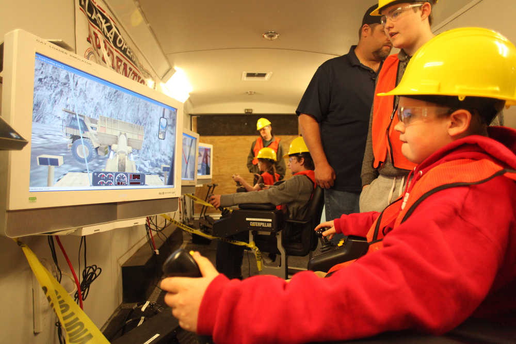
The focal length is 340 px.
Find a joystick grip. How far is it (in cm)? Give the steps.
Location: (181, 265)
Opposite edges: (163, 263), (198, 267)
Size in the image = √((198 − 163)² + (267 − 263)²) = 35 px
Real size ≈ 6.6 cm
Depth = focal length × real size ÷ size in the image = 340 × 6.6 ÷ 35 = 64.1 cm
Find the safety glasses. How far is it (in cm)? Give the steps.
Location: (420, 113)
Opposite edges: (398, 115), (452, 109)
Size in the image = √((452 − 398)² + (115 − 109)²) = 54 px
Real size ≈ 12.7 cm
Depth = focal length × real size ÷ size in the image = 340 × 12.7 ÷ 54 = 80.0 cm
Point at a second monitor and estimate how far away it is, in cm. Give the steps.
Location: (189, 158)
Opposite edges: (183, 193), (190, 130)
Size in the image = √((190 − 183)² + (193 − 130)²) = 63 px
Real size ≈ 44.0 cm
Depth = focal length × real size ÷ size in the image = 340 × 44.0 ÷ 63 = 237.5 cm
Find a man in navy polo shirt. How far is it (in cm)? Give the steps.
Location: (343, 116)
Opposite edges: (326, 218), (371, 6)
Size in the image = √((371 − 326)² + (218 − 6)²) = 217 px
Real size ≈ 103.5 cm
Depth = focal length × real size ÷ size in the image = 340 × 103.5 ÷ 217 = 162.2 cm
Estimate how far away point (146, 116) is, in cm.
122.9
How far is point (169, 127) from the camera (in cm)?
135.8
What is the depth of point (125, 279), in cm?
181.0
